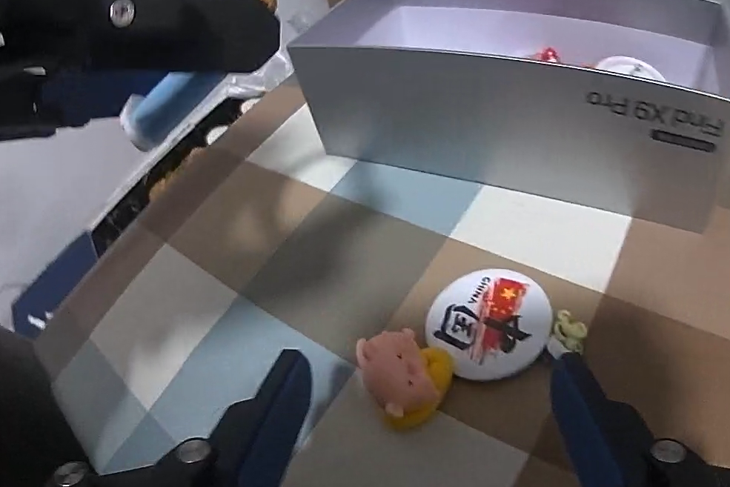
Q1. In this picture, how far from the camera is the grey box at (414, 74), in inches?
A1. 6.4 inches

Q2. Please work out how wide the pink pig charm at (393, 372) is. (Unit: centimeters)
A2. 1.9 centimeters

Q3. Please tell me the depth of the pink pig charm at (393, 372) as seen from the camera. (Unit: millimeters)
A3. 123 millimeters

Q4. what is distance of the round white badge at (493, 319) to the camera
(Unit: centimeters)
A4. 14.6 centimeters

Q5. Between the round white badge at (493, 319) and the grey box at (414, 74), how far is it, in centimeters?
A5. 9.3 centimeters

